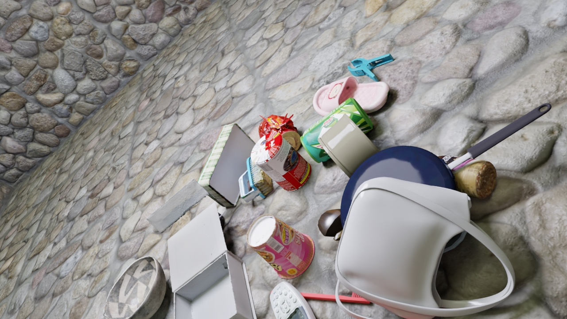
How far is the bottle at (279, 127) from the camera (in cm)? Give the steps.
Edge pixels: (259, 134), (299, 135)
Actual size parallel to the image plane ≈ 10.4 cm
Size in pixels = √((299 - 259)² + (135 - 134)²) = 40 px
Focal length ≈ 410 px
Depth = focal length × actual size / size in pixels = 410 × 10.4 / 40 = 106.6 cm
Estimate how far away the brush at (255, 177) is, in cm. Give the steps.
Edge pixels: (249, 157), (249, 201)
Actual size parallel to the image plane ≈ 11.1 cm
Size in pixels = 201 - 157 = 44 px
Depth = focal length × actual size / size in pixels = 410 × 11.1 / 44 = 103.4 cm
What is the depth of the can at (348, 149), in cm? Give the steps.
Edge pixels: (321, 132), (355, 169)
Actual size parallel to the image plane ≈ 9.8 cm
Size in pixels = √((355 - 321)² + (169 - 132)²) = 50 px
Depth = focal length × actual size / size in pixels = 410 × 9.8 / 50 = 80.4 cm
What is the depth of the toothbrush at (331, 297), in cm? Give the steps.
Edge pixels: (302, 295), (367, 301)
Actual size parallel to the image plane ≈ 11.5 cm
Size in pixels = √((367 - 302)² + (301 - 295)²) = 65 px
Depth = focal length × actual size / size in pixels = 410 × 11.5 / 65 = 72.5 cm
